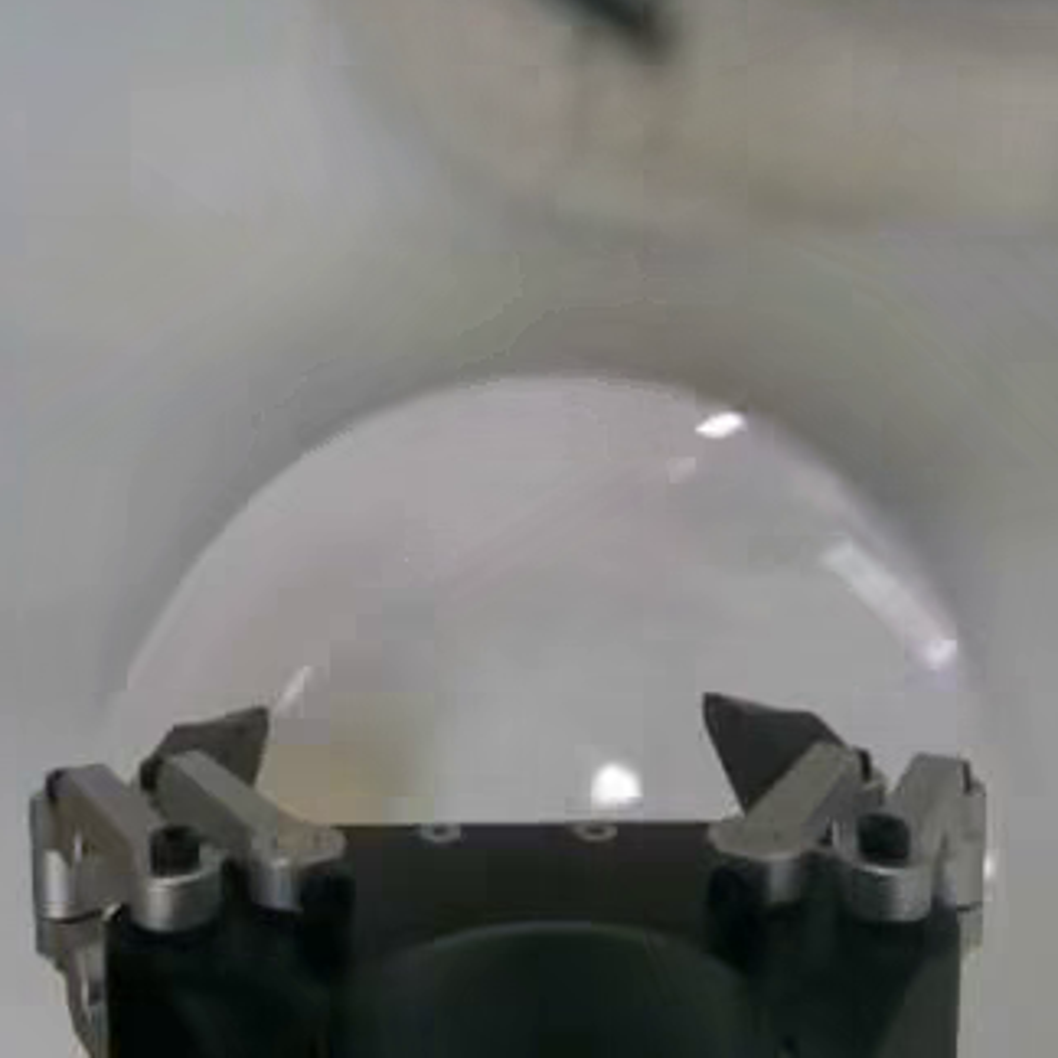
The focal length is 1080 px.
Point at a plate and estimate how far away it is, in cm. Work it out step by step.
Pixel: (501, 625)
Endpoints: (172, 604), (930, 595)
Span in pixels = √((930 − 172)² + (604 − 595)²) = 758 px
Actual span ≈ 27.0 cm
Depth = focal length × actual span / span in pixels = 1080 × 27.0 / 758 = 38.5 cm
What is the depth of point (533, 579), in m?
0.385
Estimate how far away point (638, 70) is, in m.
0.398
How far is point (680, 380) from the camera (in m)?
0.399
